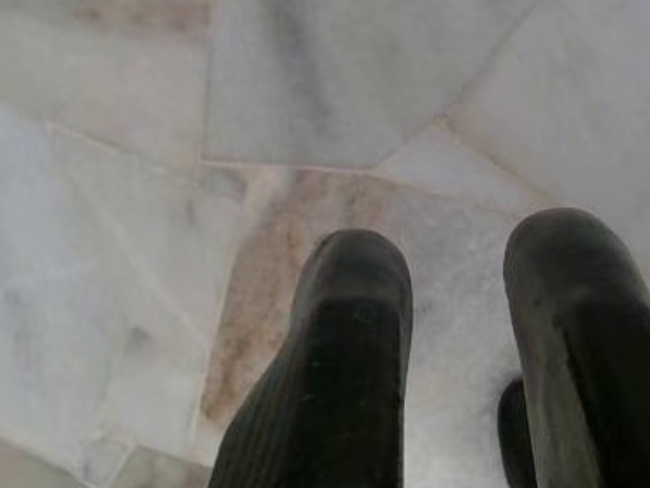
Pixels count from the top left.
From where this photo was taken, how far away is the spot at pixel (109,381)?

Around 71.7 cm

What's the camera's distance to the spot at pixel (531,125)?

Around 62.4 cm

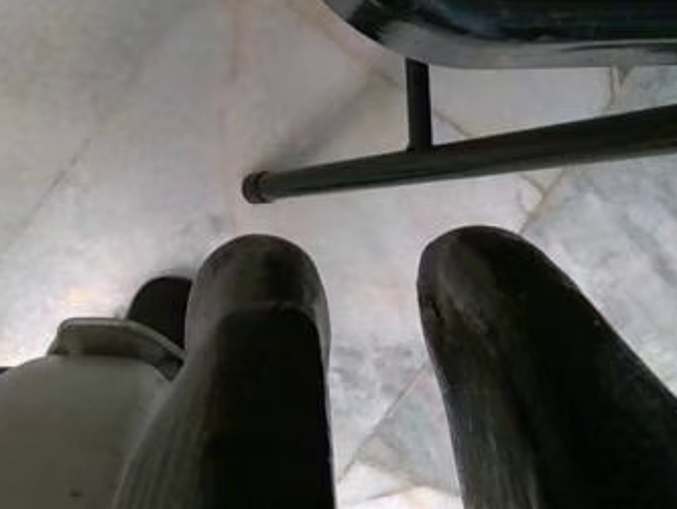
From where this photo was taken, how far away is the spot at pixel (244,163)?

Around 62.6 cm

What's the camera's distance to the spot at pixel (354,200)?

Around 64.4 cm

